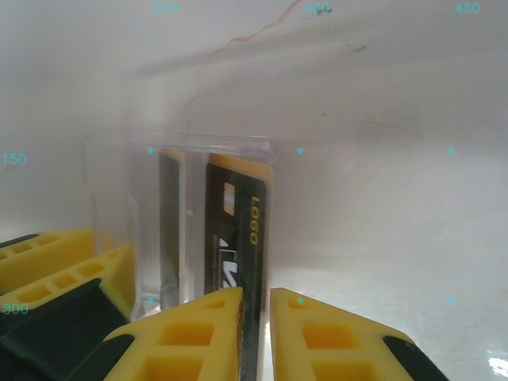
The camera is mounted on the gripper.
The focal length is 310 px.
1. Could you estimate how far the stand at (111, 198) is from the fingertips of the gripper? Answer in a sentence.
The gap from the gripper tips to the stand at (111, 198) is around 145 mm.
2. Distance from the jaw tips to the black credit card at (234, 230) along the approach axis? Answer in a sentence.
Along where the gripper points, the separation between its tips and the black credit card at (234, 230) is 25 mm.
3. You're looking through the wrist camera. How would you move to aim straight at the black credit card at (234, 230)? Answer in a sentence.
The lateral and vertical move bringing the gripper in line with the black credit card at (234, 230) is 8 mm to the left and 9 mm up.
